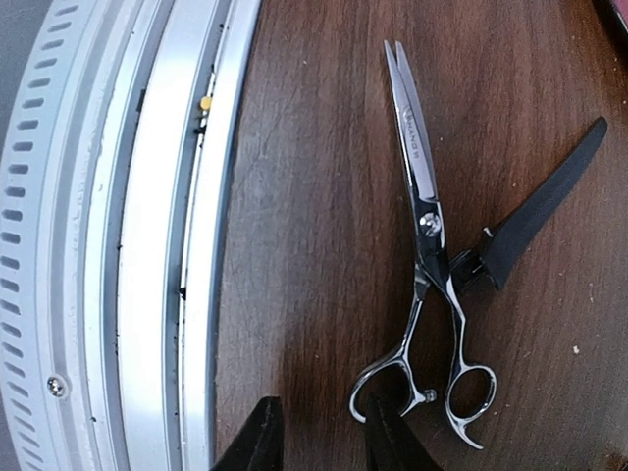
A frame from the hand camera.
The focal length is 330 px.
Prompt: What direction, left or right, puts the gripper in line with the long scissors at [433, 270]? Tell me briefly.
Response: right

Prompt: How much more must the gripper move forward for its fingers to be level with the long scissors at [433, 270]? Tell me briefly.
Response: Something like 3.4cm.

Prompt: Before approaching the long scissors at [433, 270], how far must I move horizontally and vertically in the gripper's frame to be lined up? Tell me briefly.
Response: Shift 3.8cm right and 3.1cm up.

